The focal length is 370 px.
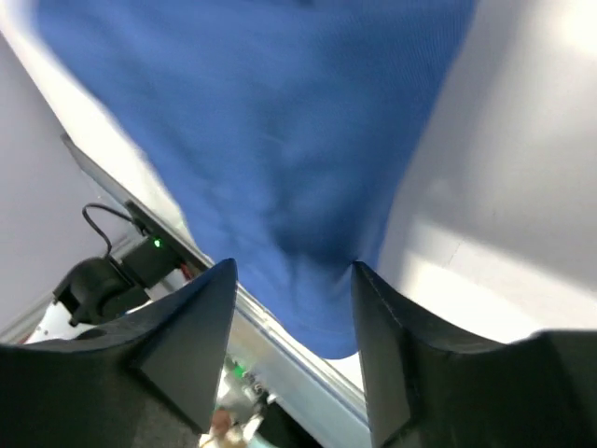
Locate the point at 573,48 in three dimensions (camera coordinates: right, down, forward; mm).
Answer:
(62, -41, 84)

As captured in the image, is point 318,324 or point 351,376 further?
point 351,376

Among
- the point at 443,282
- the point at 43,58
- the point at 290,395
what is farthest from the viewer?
the point at 290,395

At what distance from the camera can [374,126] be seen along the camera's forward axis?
3.91 inches

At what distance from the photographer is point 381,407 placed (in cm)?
9.5

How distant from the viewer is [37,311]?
30.77 inches

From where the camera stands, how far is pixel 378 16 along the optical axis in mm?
78

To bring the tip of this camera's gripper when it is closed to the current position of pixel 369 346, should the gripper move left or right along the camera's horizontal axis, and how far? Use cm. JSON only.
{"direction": "right", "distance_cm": 2.5}

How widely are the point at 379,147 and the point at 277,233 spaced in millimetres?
65

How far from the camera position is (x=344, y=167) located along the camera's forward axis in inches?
4.44

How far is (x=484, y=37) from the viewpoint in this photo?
0.312 feet

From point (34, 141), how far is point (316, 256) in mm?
660

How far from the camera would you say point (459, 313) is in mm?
179

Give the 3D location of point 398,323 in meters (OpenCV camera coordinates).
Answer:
(0.021, 0.023, 0.083)

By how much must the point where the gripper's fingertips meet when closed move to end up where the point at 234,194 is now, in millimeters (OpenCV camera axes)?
(-24, -30, 0)

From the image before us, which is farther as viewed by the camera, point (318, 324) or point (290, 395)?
point (290, 395)

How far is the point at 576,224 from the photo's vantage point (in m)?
0.111

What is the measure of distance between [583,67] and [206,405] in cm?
13.5

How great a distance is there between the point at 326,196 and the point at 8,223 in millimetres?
746

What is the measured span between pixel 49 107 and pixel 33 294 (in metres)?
0.404

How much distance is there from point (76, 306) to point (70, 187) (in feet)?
1.073

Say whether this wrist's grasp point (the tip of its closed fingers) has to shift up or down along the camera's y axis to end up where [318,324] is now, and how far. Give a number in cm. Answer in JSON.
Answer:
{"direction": "down", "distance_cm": 3.8}

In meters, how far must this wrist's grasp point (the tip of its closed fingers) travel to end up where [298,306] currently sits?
0.057

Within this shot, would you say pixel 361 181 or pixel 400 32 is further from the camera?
pixel 361 181

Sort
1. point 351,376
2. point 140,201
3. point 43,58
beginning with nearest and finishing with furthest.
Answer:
point 351,376, point 43,58, point 140,201

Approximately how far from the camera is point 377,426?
100 mm

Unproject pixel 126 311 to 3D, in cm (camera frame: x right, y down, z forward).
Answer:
(-24.4, 12.1, 49.5)
